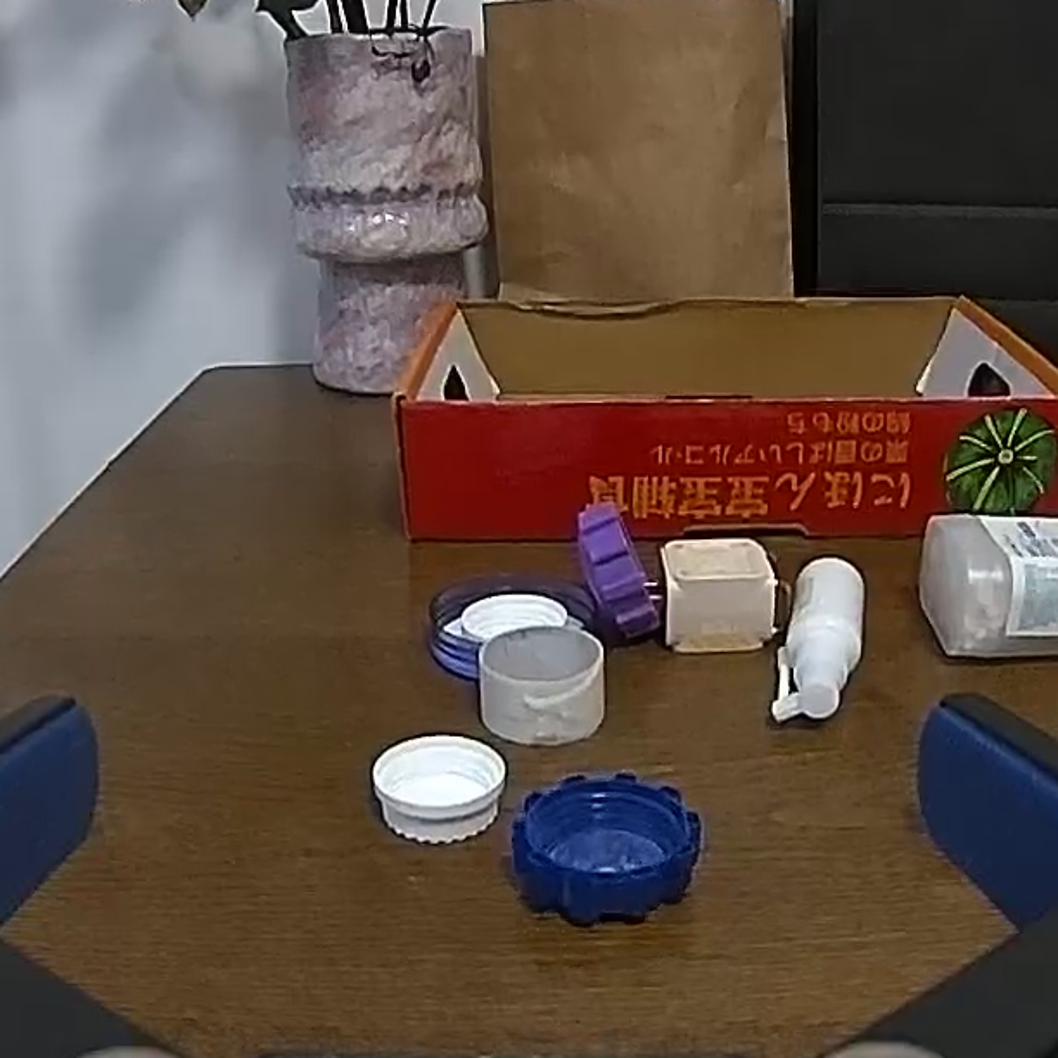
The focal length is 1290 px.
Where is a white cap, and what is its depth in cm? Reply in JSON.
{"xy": [438, 787], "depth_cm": 38.8}
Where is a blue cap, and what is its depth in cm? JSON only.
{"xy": [607, 847], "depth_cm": 35.7}
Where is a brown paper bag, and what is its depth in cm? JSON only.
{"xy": [637, 144], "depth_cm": 86.6}
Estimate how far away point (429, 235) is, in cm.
83.5
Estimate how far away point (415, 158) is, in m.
0.821
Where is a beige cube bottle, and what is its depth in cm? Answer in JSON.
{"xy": [714, 597], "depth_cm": 49.7}
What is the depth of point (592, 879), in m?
0.337
